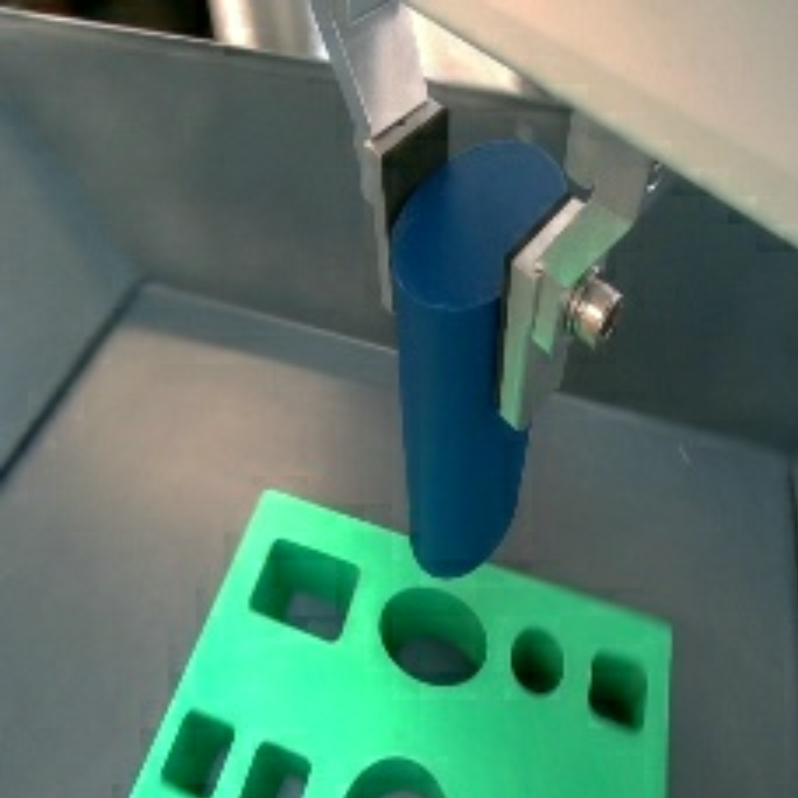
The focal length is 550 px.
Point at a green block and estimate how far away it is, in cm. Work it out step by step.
Pixel: (558, 726)
Opposite edges: (176, 694), (666, 694)
Apparent span = 666 - 176 = 490 px
Physical span: about 23.6 cm
Depth = focal length * physical span / apparent span = 550 * 23.6 / 490 = 26.5 cm
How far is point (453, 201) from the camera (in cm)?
13.3
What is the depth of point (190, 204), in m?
0.42
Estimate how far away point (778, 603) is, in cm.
33.5
